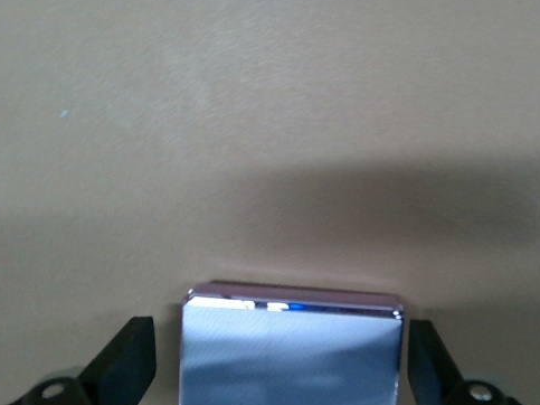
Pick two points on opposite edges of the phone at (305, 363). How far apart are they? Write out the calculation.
Physical span ≈ 7.2 cm
Endpoints: (181, 360), (398, 366)
Span in the image = √((398 − 181)² + (366 − 360)²) = 217 px
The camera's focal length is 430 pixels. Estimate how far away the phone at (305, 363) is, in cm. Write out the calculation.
Depth = focal length × physical span ÷ span in the image = 430 × 7.2 ÷ 217 = 14.3 cm
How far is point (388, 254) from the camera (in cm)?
15.5
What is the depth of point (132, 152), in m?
0.159
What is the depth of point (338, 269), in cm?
15.7
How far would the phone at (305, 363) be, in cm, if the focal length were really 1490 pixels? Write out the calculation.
Depth = focal length × physical span ÷ span in the image = 1490 × 7.2 ÷ 217 = 49.4 cm
